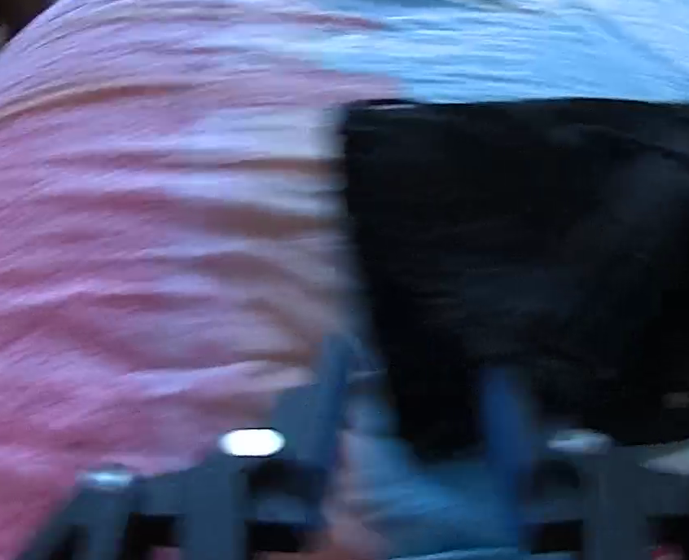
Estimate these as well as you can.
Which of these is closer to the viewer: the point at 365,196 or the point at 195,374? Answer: the point at 195,374
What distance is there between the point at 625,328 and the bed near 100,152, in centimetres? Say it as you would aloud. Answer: twenty-five centimetres
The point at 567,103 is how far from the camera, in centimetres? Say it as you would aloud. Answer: twenty-four centimetres
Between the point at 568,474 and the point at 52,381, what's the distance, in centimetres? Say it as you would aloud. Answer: seventeen centimetres
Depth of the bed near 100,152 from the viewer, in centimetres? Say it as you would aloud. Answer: twenty-three centimetres
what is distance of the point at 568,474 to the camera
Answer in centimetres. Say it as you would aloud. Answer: seven centimetres
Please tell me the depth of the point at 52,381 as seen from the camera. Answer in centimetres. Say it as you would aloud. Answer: sixteen centimetres
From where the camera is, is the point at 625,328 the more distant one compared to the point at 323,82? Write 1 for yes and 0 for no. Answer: 0
